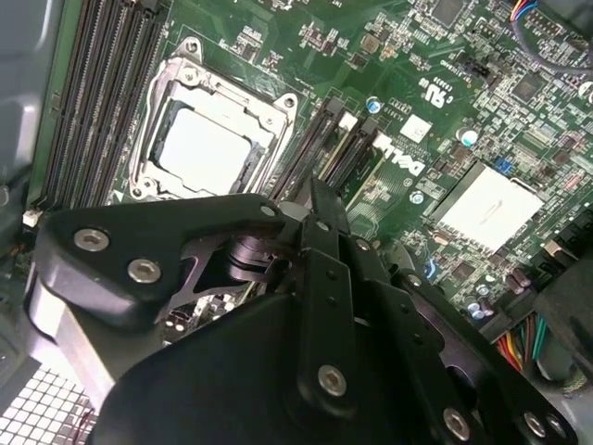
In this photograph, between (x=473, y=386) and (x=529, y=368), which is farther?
(x=529, y=368)

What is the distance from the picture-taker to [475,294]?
25.3 cm

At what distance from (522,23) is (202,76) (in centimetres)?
15.7

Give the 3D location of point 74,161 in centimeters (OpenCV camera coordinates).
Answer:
(-13.1, -3.4, 21.6)

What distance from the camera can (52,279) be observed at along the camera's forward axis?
6.8 centimetres

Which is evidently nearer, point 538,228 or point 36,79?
point 36,79

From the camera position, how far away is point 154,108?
19.7 centimetres

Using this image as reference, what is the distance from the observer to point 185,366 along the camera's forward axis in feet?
0.203

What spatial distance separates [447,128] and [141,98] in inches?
6.54

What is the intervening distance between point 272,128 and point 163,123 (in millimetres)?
60

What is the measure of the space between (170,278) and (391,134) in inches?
6.32

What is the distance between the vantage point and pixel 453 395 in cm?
7.4

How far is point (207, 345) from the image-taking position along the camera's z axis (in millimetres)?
68

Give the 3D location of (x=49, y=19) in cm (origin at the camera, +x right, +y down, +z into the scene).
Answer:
(-11.9, -9.6, 17.5)

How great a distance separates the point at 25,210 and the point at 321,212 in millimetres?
210

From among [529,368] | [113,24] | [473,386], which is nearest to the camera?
[473,386]

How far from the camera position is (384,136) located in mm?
181

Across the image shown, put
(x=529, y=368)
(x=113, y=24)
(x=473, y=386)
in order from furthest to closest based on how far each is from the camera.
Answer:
(x=529, y=368) > (x=113, y=24) > (x=473, y=386)

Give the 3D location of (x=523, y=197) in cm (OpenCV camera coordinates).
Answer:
(13.0, -1.2, 20.7)

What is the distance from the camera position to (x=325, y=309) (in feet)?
0.270

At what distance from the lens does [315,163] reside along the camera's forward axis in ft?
0.688

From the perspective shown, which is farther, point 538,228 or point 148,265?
point 538,228

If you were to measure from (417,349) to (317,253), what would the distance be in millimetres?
36
